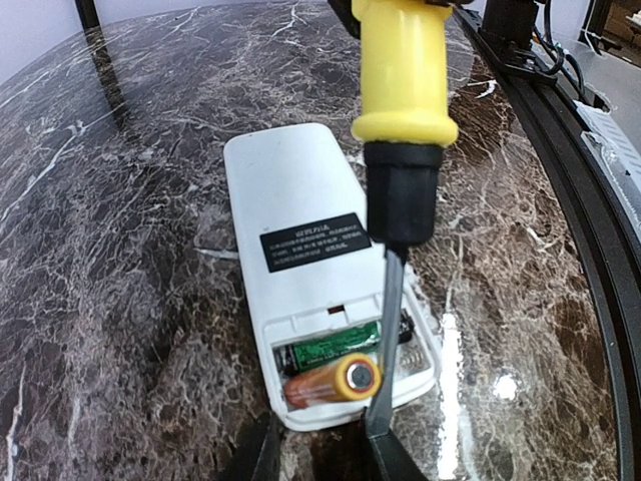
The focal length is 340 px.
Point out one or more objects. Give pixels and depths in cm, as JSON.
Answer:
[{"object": "flat white remote control", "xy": [291, 191], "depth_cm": 13.6}, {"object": "dark marble tabletop", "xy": [121, 252], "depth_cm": 14.2}, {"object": "yellow-handled screwdriver", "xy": [401, 90], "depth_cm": 5.1}]

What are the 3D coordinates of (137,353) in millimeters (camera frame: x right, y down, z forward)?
(-65, 41, 112)

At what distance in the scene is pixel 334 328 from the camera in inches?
4.09

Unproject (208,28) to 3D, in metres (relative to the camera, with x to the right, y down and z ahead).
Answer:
(-0.130, -0.268, 0.362)

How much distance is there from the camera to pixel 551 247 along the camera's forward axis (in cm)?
14.0

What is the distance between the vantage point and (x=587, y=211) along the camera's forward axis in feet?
0.508

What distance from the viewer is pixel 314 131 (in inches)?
6.32

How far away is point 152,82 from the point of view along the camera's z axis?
0.261 m

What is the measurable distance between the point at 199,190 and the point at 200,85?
133mm

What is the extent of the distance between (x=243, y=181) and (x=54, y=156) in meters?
0.173

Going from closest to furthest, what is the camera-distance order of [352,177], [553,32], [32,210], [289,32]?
[352,177], [32,210], [289,32], [553,32]

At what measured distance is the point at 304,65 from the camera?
0.862ft

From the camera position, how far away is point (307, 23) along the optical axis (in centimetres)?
35.3

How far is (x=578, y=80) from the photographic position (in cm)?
27.8

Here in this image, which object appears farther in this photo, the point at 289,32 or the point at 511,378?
the point at 289,32

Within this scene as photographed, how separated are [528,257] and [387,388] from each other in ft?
0.353

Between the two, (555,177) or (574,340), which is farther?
(555,177)

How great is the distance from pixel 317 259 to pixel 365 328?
0.093 feet
